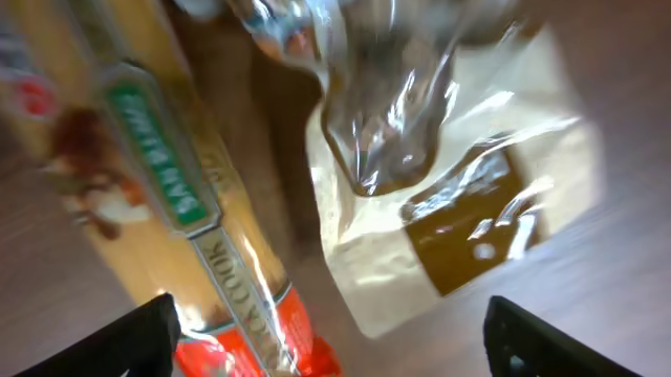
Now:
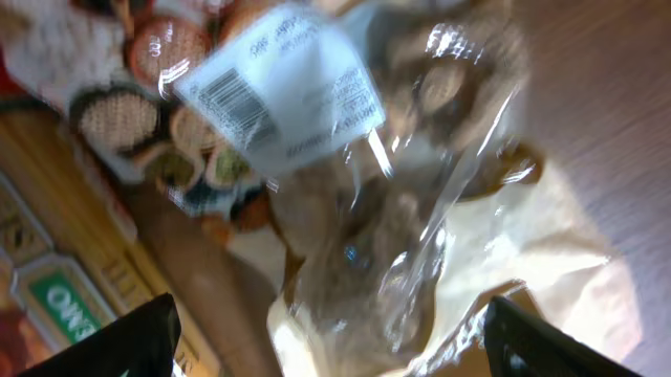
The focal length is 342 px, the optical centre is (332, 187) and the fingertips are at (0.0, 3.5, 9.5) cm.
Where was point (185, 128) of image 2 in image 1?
out of view
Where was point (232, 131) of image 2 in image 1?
out of view
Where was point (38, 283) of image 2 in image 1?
[113, 90]
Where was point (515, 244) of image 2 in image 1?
[509, 94]
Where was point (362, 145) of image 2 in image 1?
out of view
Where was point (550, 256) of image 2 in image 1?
[535, 109]
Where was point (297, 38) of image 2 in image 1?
out of view
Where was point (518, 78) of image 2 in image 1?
out of view
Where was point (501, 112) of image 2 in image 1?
out of view
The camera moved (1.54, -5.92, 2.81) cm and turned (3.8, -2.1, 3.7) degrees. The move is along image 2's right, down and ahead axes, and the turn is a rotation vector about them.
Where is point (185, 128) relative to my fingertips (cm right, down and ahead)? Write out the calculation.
Match in image 1: out of view, so can't triangulate
Estimated depth ≈ 10.1 cm
Right of the camera = (x - centre x) * depth / focal length = (185 - 332) * 10.1 / 342 = -4.3 cm
Down from the camera = (y - centre y) * depth / focal length = (128 - 187) * 10.1 / 342 = -1.7 cm
From the fingertips = (right, down, depth) - fingertips = (-4.3, -1.7, 10.1) - (0.0, 3.5, 9.5) = (-4.3, -5.2, 0.6) cm
Between the fingers? no
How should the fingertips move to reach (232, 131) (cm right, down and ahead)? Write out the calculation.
Match in image 1: out of view, so can't triangulate
Estimated depth ≈ 10.4 cm
Right of the camera = (x - centre x) * depth / focal length = (232 - 332) * 10.4 / 342 = -3.0 cm
Down from the camera = (y - centre y) * depth / focal length = (131 - 187) * 10.4 / 342 = -1.7 cm
From the fingertips = (right, down, depth) - fingertips = (-3.0, -1.7, 10.4) - (0.0, 3.5, 9.5) = (-3.0, -5.2, 0.9) cm
Between the fingers? no
